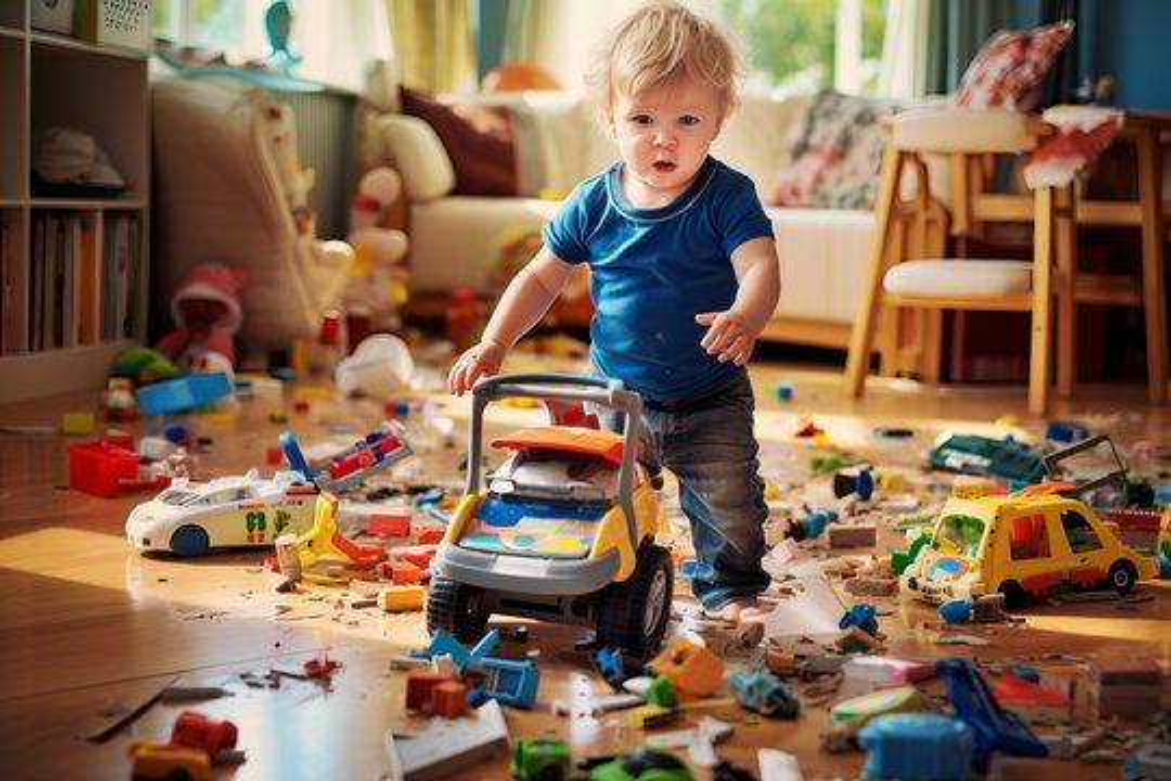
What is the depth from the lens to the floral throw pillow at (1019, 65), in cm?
548.0
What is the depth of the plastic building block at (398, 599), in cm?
240.2
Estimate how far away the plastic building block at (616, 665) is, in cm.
207.6
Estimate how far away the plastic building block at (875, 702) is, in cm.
188.6
